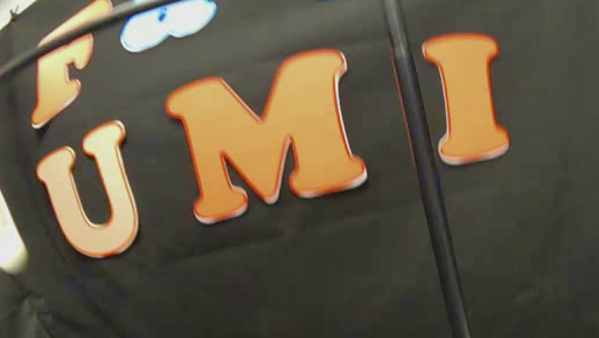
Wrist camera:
1000 mm: is point 313,138 farther than that from the camera?
(1) No
(2) Yes
Answer:
1
Please determine how far apart point 570,34 and the clothes rack at pixel 440,248 are.
(1) 806 mm
(2) 466 mm
(3) 155 mm
(4) 269 mm
Answer:
1
distance camera point 591,275
(1) 366 mm
(2) 732 mm
(3) 1464 mm
(4) 183 mm
Answer:
2
Distance to point 186,229 exceeds distance to the clothes rack at pixel 440,248 by how much?
(1) 242 mm
(2) 2429 mm
(3) 1126 mm
(4) 522 mm
Answer:
4
Are the camera and point 566,0 separated by more than 300 mm?
(1) Yes
(2) No
Answer:
1
Could you estimate how far point 162,212 is from the camera?
(1) 821 mm
(2) 375 mm
Answer:
1
What's the camera's distance to point 490,13?
(1) 2293 mm
(2) 1276 mm
(3) 710 mm
(4) 4122 mm
Answer:
3
So how far away from us is point 570,34 in this picture?
(1) 354 mm
(2) 691 mm
Answer:
2
